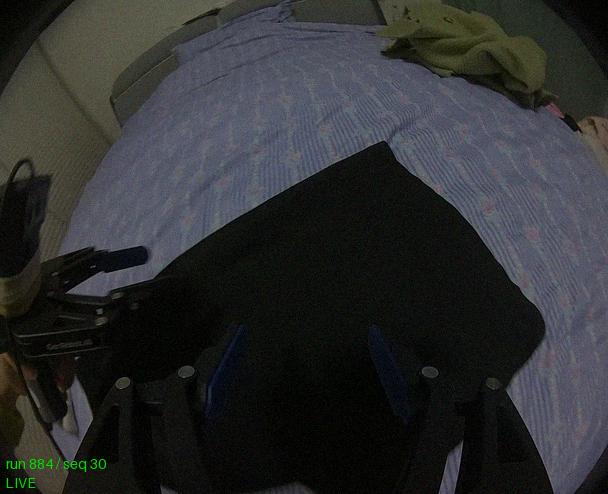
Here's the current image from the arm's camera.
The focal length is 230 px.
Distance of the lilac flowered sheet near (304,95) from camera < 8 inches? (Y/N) N
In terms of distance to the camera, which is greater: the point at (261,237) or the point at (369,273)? point at (261,237)
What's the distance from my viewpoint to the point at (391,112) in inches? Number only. 11.1
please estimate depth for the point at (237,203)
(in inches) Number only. 10.4
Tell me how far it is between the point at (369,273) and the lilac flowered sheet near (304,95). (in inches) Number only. 14.1
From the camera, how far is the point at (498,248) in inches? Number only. 6.7
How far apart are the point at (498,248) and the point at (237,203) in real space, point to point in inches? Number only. 11.3
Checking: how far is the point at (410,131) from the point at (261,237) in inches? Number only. 9.3
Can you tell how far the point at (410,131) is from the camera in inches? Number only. 10.1
